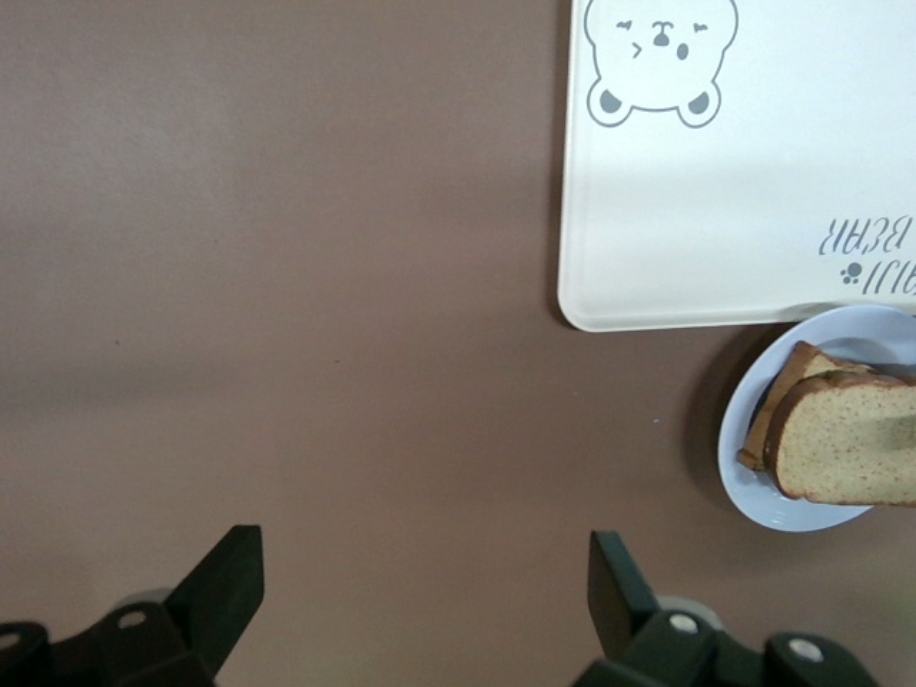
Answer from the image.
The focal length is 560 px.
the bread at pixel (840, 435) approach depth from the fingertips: 28.0 centimetres
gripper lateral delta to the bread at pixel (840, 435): Right by 31.6 centimetres
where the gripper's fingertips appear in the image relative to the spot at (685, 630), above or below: Above
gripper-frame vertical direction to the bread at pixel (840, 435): Down
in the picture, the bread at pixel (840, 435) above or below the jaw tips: Above
